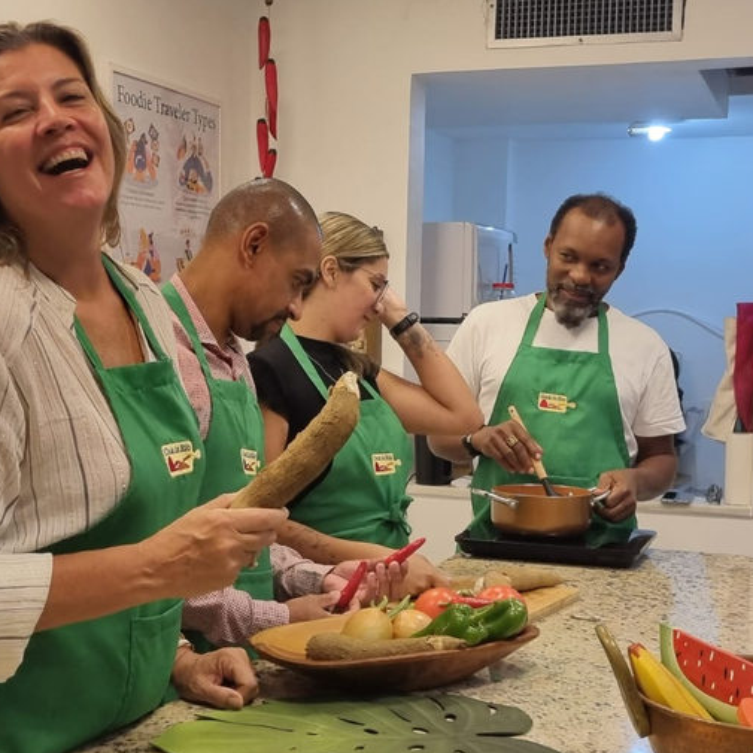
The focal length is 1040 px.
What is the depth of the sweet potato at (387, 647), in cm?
127.8
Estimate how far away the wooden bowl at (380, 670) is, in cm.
130.5
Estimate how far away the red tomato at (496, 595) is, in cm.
149.8
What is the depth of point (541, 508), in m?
2.180
